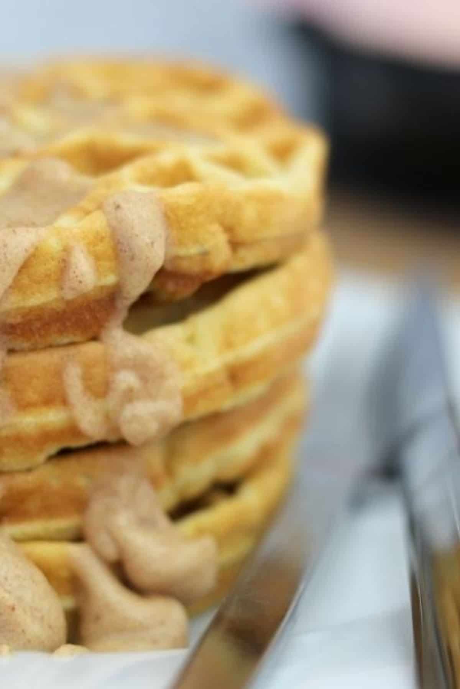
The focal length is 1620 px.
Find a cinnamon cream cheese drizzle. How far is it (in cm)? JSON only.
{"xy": [126, 352], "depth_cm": 34.5}
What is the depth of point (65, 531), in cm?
35.2
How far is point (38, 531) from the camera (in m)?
0.349
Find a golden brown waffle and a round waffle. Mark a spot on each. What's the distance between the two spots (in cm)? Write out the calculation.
Golden brown waffle: pixel (143, 100), depth: about 44.6 cm
Round waffle: pixel (206, 519), depth: about 37.2 cm
Offset in the image plane: about 10.9 cm
Depth offset = 44.6 - 37.2 = 7.4 cm
Straight-line distance = sqrt(offset in the image plane^2 + depth offset^2) = sqrt(10.9^2 + 7.4^2) = 13.2 cm
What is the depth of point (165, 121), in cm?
43.2
